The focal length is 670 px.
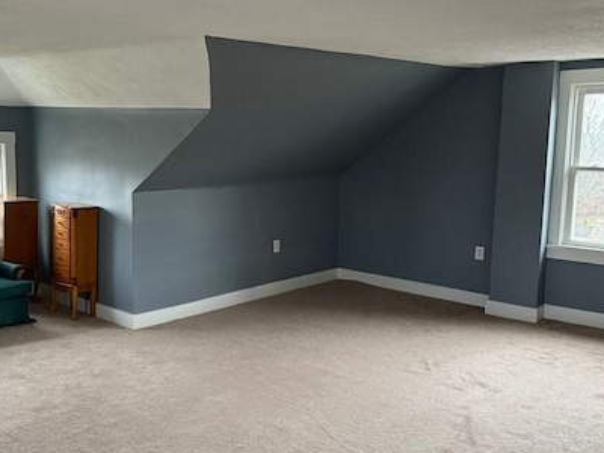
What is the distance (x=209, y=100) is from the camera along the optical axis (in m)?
4.30

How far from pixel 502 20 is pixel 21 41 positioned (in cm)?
270

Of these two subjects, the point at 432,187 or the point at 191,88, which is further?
the point at 432,187

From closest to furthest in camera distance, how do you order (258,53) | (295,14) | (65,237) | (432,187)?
1. (295,14)
2. (258,53)
3. (65,237)
4. (432,187)

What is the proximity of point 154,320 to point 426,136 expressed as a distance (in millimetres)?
2917

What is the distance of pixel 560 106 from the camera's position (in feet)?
17.6

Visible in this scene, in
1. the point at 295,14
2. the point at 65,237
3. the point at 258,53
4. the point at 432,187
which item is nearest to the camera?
the point at 295,14

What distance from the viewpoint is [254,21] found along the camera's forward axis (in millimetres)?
3213

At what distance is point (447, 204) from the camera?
612cm

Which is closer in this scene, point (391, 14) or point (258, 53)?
point (391, 14)

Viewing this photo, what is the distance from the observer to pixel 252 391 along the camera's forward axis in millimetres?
3925

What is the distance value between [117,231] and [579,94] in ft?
12.3

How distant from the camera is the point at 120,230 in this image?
16.8 ft

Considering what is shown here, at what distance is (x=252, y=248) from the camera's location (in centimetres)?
598

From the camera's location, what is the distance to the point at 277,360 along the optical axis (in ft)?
14.7

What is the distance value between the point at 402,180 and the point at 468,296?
1228 millimetres

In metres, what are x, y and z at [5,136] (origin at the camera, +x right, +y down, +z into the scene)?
(-2.62, -0.79, 5.77)

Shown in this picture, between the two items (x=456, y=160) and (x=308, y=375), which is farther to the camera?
(x=456, y=160)

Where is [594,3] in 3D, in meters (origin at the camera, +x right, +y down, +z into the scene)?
(1.21, -0.92, 2.86)

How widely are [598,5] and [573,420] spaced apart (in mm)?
2140

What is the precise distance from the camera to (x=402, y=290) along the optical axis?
21.2ft

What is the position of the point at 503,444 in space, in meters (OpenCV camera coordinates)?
(1.00, 1.08, 3.39)

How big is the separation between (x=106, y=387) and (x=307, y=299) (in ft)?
8.17
